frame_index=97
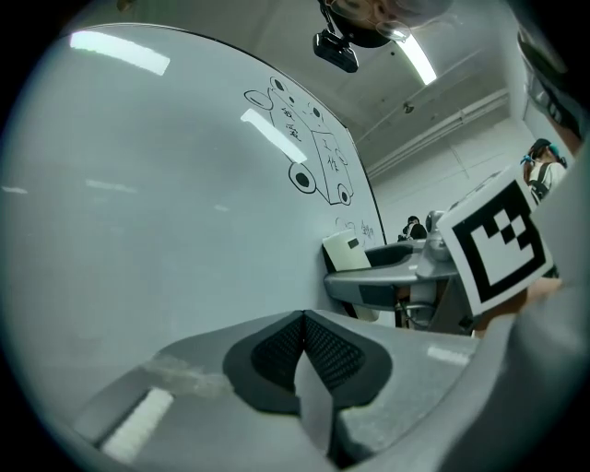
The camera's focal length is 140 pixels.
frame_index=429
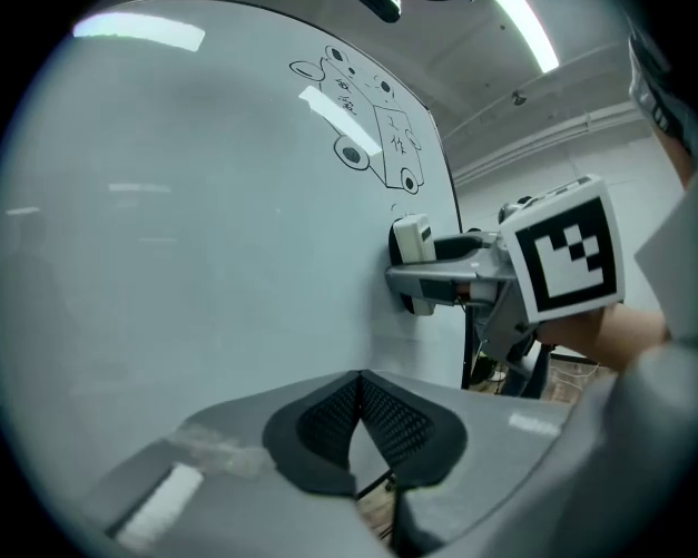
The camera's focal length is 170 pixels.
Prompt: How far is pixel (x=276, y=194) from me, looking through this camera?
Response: 12.4 centimeters.

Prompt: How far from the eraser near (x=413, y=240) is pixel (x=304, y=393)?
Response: 15.4 centimeters.

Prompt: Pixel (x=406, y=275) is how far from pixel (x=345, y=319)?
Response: 7.1 centimeters.

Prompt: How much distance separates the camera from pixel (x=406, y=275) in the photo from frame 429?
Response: 15.1 centimeters.

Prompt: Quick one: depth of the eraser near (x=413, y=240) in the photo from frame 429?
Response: 15.7 centimeters.

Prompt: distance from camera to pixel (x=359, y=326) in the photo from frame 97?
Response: 7.5 centimeters.

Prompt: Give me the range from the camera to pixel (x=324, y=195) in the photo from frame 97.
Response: 20.4 centimeters.

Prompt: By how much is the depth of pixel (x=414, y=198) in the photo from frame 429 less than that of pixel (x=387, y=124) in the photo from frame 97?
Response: 150.3 centimeters.

